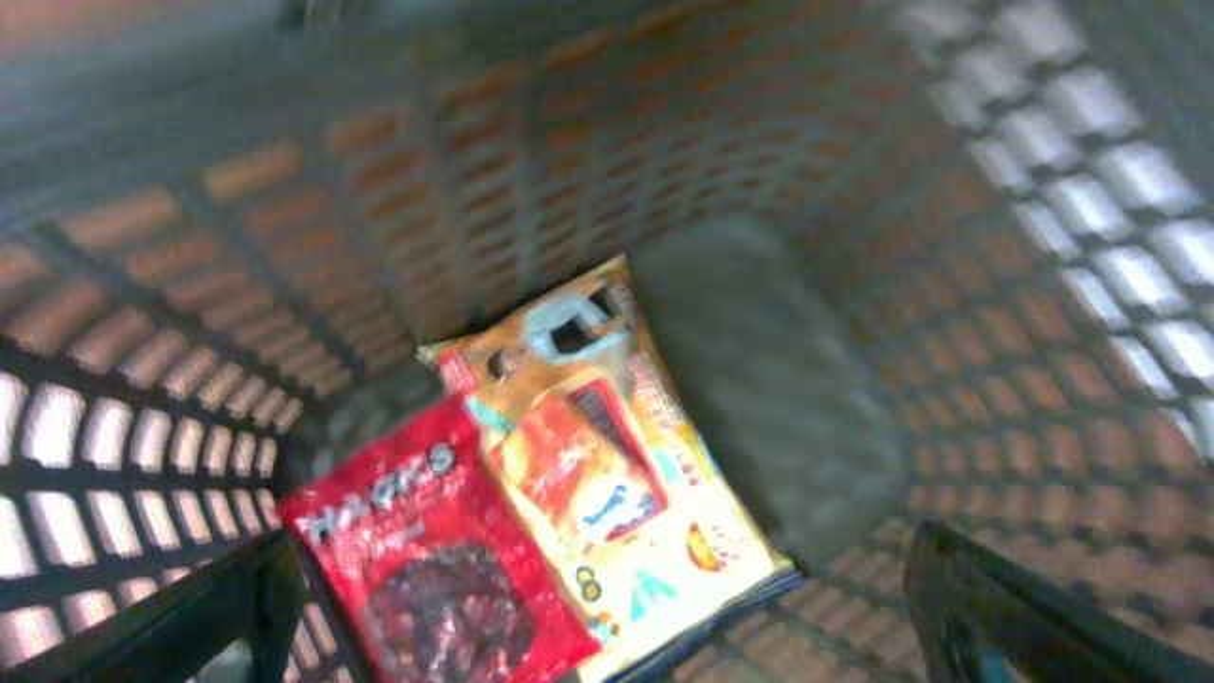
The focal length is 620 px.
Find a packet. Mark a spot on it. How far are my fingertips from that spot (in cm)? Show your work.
Where the fingertips would meet: pixel (604, 561), depth: about 9.5 cm
Packet: pixel (461, 615), depth: about 32.5 cm
Ahead = object depth - fingertip depth = 32.5 - 9.5 = 23.0 cm
Right of the fingertips: about -7.8 cm
Down from the fingertips: about 11.1 cm
Distance = sqrt(ahead^2 + right^2 + down^2) = sqrt(23.0^2 + (-7.8)^2 + 11.1^2) = 26.7 cm
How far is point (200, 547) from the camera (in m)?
0.26
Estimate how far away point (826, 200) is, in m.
0.38
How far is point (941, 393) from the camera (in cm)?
36.0
